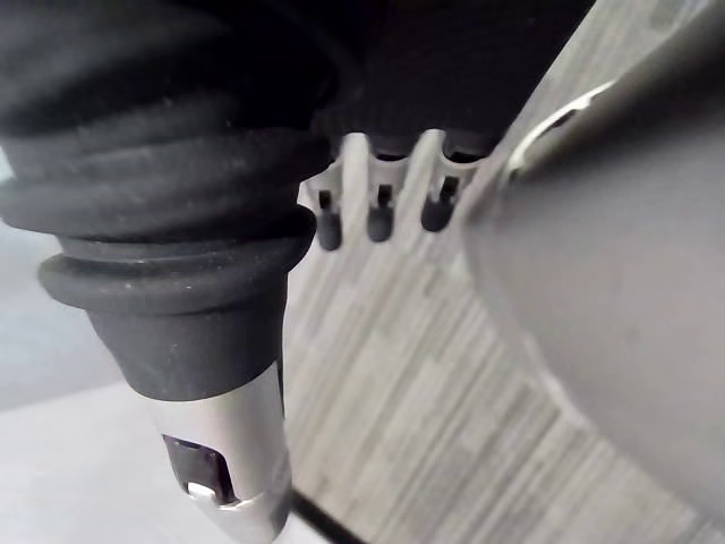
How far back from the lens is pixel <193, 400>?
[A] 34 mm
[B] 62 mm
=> B
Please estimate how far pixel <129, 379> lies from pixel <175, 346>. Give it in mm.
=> 15 mm
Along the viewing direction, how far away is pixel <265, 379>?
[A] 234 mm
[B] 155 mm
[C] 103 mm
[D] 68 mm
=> D
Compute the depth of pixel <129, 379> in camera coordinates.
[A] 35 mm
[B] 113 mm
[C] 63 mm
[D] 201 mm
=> C
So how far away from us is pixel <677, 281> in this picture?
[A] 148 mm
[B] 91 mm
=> A
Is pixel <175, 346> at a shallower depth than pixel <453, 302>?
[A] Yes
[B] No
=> A
